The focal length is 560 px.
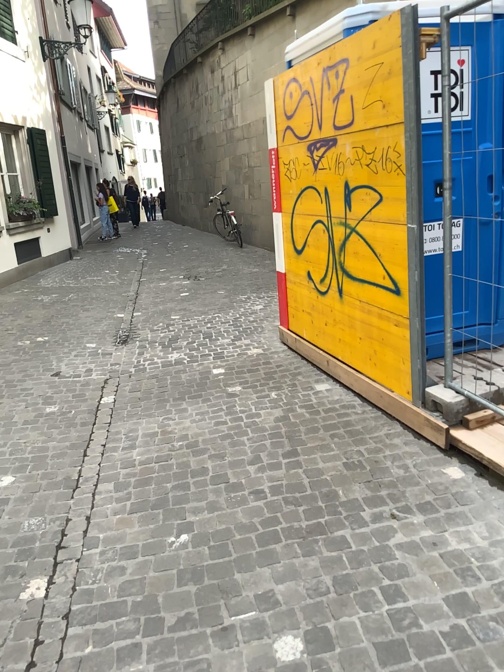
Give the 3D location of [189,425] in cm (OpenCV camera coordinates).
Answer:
(-39, 61, 350)

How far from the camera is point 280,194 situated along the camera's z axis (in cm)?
441

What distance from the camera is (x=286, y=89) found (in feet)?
13.2

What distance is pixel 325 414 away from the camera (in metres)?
3.44

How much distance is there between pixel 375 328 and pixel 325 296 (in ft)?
2.27

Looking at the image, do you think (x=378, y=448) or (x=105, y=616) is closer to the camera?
(x=105, y=616)

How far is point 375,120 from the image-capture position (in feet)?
9.71

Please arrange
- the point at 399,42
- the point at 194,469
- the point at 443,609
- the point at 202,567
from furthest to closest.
1. the point at 194,469
2. the point at 399,42
3. the point at 202,567
4. the point at 443,609

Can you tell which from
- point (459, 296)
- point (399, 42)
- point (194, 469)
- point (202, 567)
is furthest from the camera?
point (459, 296)

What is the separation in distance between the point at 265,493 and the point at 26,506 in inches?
46.4

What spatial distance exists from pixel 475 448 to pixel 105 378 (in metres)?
2.83

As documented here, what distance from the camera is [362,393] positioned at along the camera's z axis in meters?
3.58

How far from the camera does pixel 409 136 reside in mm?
2713

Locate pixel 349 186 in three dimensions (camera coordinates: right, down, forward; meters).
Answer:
(0.60, -0.87, 3.40)

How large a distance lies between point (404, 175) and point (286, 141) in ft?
5.26

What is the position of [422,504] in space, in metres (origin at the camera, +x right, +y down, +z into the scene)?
(0.76, 0.78, 2.46)

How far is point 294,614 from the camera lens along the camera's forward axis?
1950 mm

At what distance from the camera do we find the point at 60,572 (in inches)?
89.6

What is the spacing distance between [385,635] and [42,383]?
3.32m

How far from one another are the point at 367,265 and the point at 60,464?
2.11 m

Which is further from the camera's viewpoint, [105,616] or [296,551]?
[296,551]

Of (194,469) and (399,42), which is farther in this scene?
(194,469)

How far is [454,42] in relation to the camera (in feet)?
10.9
